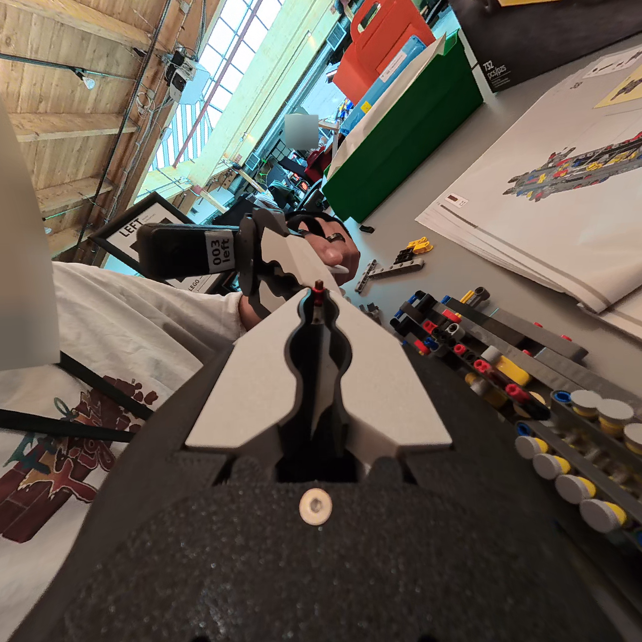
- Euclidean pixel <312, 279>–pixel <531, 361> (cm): 12.7
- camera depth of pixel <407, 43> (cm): 95.1
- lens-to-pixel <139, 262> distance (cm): 22.1
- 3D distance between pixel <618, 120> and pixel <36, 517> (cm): 52.3
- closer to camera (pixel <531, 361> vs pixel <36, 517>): pixel <531, 361>
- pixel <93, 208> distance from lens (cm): 474.8
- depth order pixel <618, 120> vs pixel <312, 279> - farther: pixel <618, 120>
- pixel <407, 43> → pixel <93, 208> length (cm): 584.2
